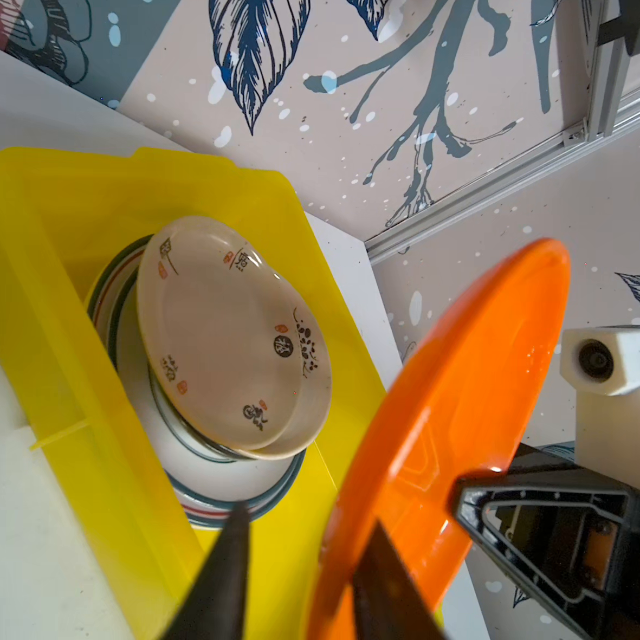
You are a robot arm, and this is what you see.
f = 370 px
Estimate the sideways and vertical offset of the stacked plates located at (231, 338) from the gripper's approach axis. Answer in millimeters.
In the gripper frame, pointing the fingers straight at the stacked plates located at (231, 338) calls for a shift of 46 mm left and 50 mm down.
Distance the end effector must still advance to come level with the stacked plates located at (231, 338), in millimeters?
The along-axis distance from the fingertips to the stacked plates located at (231, 338) works out to 167 mm.
